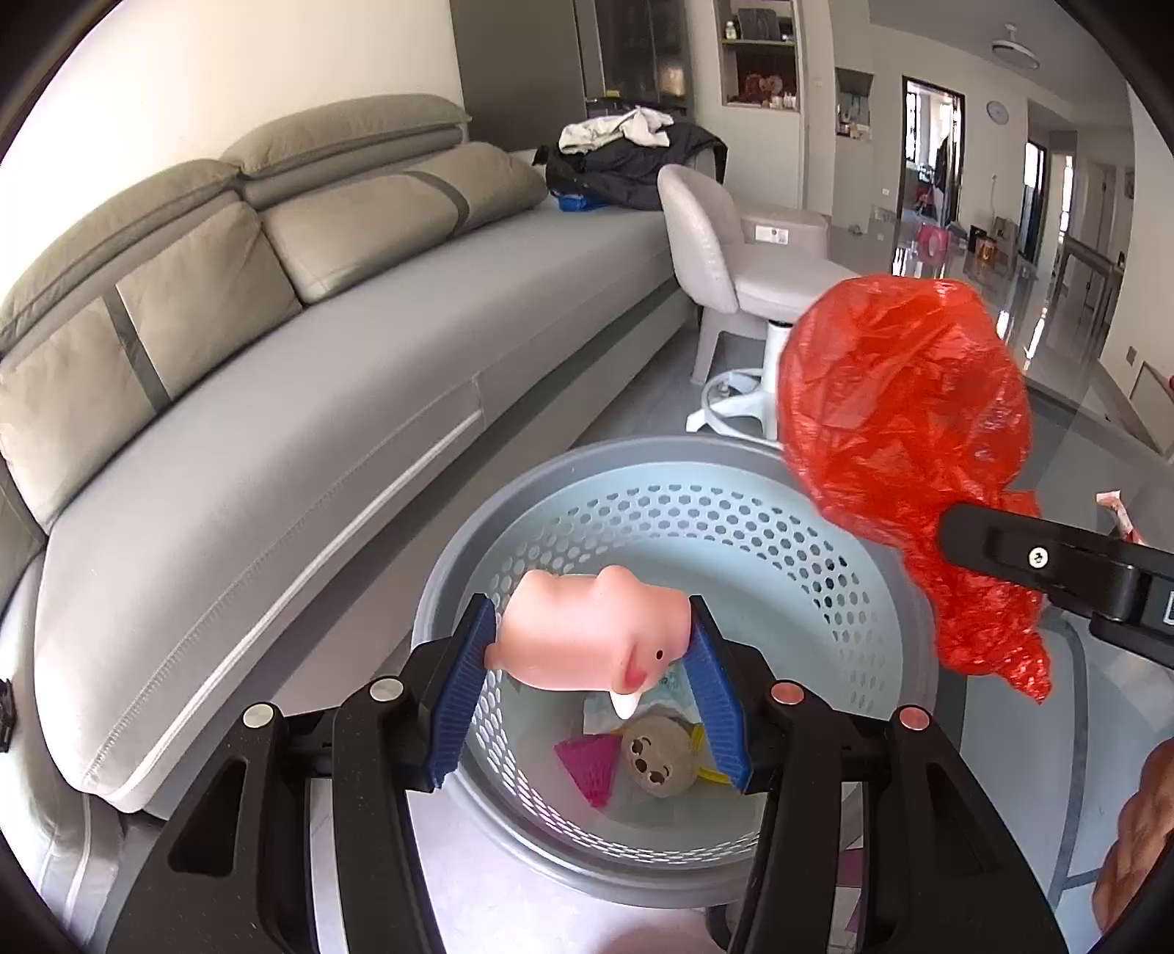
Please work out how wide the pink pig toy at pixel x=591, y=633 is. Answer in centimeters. Approx. 4.1cm.
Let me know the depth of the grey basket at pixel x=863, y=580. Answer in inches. Approx. 8.9in.
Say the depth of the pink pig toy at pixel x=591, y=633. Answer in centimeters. Approx. 9.6cm.
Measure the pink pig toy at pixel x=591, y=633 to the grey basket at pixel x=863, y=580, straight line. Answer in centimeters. Approx. 20.8cm.
